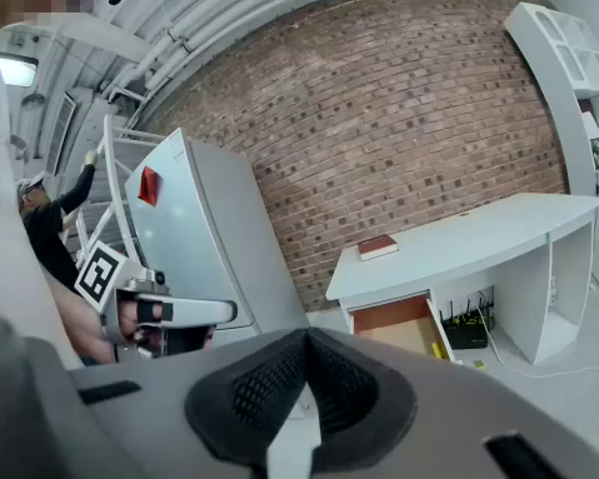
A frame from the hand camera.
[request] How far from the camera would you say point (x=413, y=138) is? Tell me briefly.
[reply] 904 millimeters.
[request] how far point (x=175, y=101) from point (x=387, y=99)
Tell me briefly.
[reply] About 1763 millimeters.
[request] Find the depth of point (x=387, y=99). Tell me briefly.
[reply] 895 millimeters or so.
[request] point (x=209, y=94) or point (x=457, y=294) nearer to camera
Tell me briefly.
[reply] Pretty sure it's point (x=457, y=294).
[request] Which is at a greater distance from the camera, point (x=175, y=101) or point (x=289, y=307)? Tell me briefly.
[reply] Farther: point (x=175, y=101)
